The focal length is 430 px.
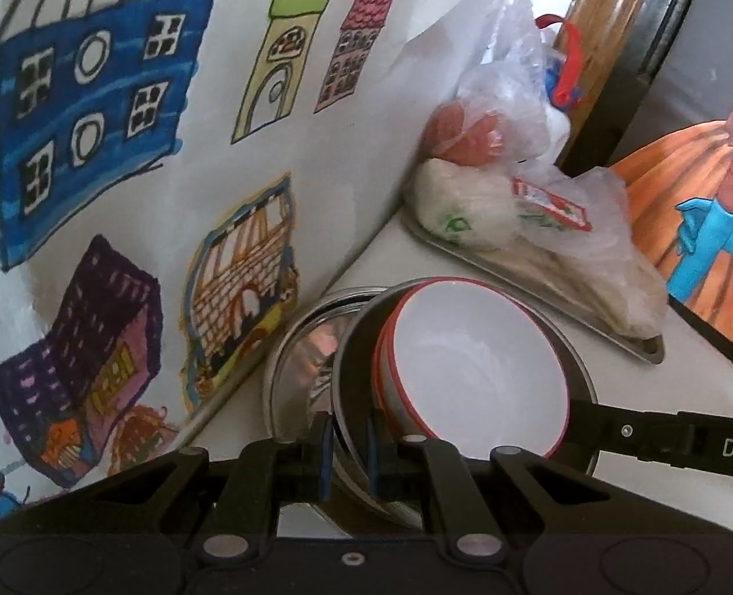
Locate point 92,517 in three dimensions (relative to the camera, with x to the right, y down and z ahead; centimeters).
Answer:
(-4.8, 3.9, 5.8)

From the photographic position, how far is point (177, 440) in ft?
0.533

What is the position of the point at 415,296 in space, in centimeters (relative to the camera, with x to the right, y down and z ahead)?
(2.0, -0.1, 17.5)

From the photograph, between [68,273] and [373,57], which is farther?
[373,57]

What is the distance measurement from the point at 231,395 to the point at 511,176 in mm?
302

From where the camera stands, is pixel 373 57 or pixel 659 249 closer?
pixel 373 57

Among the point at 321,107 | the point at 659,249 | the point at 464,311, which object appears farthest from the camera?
the point at 659,249

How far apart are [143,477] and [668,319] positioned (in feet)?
1.870

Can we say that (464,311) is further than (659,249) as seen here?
No

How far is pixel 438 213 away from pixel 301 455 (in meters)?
0.278

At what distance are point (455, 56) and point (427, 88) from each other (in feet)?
0.183

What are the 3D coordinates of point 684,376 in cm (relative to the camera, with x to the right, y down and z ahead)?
(35.4, 8.2, 37.8)

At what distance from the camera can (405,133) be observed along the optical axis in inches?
11.91

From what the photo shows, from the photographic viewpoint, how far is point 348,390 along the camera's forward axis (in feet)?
0.506

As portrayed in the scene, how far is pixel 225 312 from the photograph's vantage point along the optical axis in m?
0.165

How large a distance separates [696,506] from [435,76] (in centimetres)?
41.4

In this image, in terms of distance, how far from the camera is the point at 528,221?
13.41 inches

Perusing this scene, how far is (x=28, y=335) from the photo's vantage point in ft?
0.223

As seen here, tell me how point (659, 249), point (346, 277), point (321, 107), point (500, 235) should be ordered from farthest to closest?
point (659, 249)
point (500, 235)
point (346, 277)
point (321, 107)

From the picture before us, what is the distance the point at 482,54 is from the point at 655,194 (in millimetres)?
507

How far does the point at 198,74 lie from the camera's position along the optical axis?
3.37 inches

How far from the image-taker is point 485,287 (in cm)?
19.0

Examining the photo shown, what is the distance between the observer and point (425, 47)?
0.237 m
